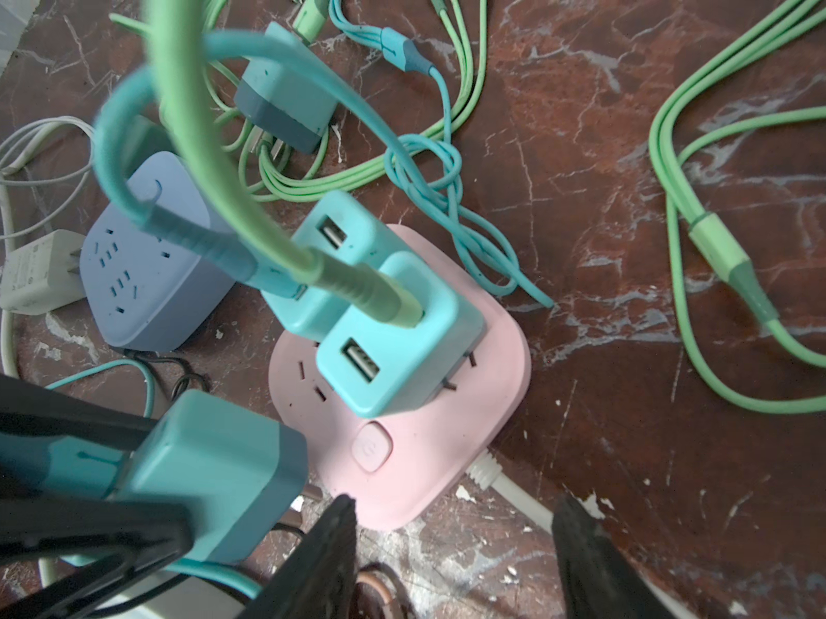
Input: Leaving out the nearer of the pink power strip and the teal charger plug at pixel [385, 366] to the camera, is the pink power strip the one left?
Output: yes
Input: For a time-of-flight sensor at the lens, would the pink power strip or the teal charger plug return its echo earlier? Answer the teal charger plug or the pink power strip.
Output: the teal charger plug
